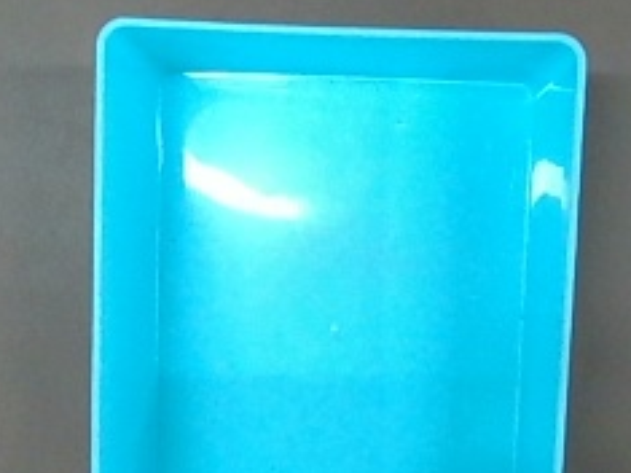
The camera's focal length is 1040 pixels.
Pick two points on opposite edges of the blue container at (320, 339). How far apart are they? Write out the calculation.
Physical size ≈ 24.7 cm
Opposite edges: (92, 331), (569, 349)
Apparent size = √((569 - 92)² + (349 - 331)²) = 477 px
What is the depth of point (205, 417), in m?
0.63
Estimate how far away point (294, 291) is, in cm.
62.2
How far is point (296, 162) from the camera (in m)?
0.61
